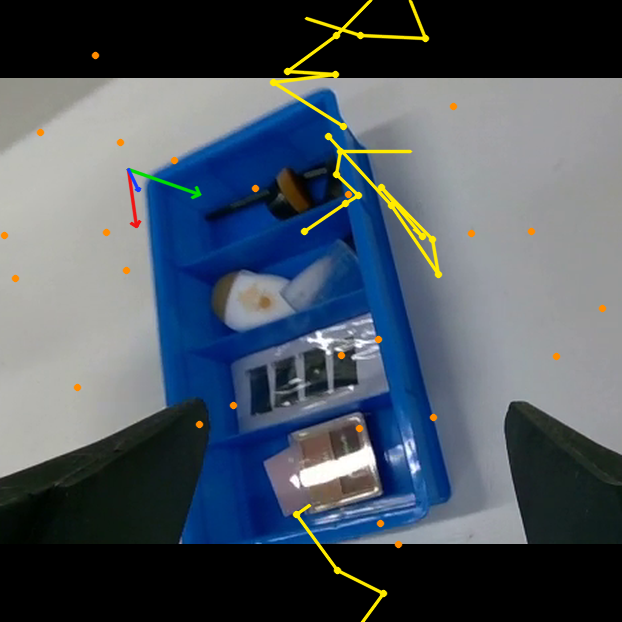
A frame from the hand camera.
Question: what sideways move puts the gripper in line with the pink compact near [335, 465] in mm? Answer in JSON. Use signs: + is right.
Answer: {"right_mm": -27}

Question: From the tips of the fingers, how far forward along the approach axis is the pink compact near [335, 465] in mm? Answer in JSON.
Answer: {"result_mm": 117}

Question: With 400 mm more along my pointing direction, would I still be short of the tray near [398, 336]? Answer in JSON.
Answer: {"result": false}

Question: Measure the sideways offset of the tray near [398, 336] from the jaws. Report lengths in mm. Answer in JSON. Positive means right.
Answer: {"right_mm": 22}

